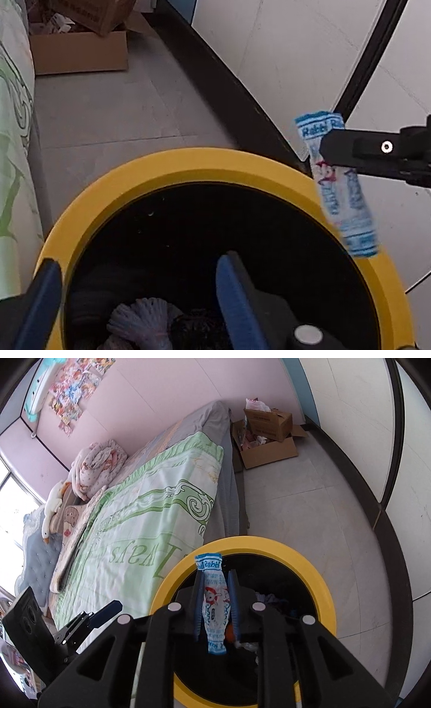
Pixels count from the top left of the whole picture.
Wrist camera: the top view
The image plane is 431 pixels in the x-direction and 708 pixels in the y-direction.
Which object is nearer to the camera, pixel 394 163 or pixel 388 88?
pixel 394 163

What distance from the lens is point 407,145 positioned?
0.493ft

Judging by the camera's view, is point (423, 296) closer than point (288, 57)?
Yes

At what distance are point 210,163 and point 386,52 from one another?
1.781ft

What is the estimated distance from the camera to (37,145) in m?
0.438

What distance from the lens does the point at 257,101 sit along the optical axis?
1.047m

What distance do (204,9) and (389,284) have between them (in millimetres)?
1164

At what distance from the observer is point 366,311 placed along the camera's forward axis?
277mm

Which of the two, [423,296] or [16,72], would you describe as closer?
[16,72]

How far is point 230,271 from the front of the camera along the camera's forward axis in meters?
0.111

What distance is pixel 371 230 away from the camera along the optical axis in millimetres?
178

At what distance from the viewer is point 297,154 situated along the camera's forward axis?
93.4 cm

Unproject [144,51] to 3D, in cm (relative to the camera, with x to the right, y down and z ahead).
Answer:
(-28.4, -52.3, 147.1)

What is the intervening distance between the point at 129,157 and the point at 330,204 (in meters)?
0.899

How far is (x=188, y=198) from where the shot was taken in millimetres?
303

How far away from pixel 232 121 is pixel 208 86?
0.635 feet

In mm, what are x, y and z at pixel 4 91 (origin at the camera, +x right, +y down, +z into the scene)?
(-185, -77, 283)

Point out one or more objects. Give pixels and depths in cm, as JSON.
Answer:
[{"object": "bin", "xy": [71, 238], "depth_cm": 21.0}]
